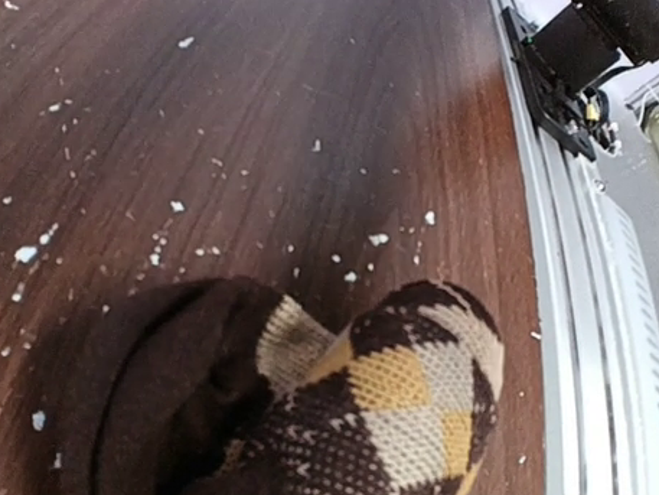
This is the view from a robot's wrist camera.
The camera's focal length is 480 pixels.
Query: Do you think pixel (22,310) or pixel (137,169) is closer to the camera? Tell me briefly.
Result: Pixel (22,310) is in front.
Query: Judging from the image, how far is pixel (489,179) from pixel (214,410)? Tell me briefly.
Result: Just about 18.7 centimetres.
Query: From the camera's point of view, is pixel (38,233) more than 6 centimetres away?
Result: yes
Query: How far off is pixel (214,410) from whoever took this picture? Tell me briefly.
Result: I'd estimate 9.3 centimetres.
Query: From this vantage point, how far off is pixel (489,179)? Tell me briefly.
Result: 23.3 centimetres.
